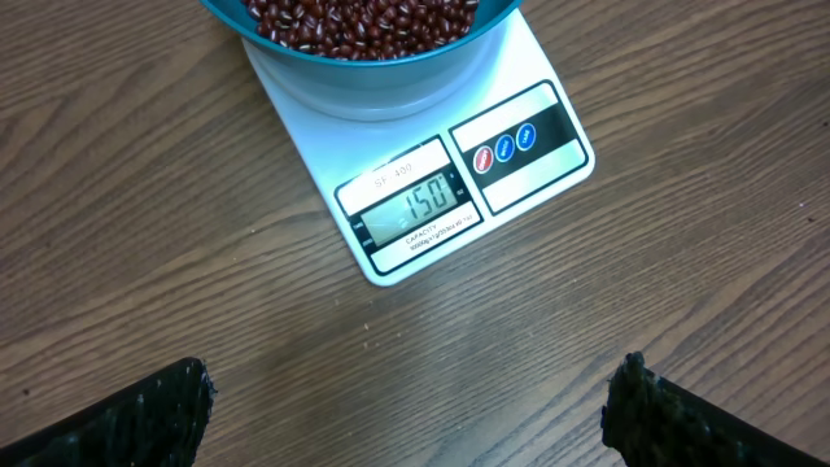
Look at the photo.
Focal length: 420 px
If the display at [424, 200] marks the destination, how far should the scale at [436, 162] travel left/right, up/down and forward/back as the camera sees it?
Left by 0.7 centimetres; down by 2.1 centimetres; back by 0.0 centimetres
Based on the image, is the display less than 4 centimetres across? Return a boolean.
True
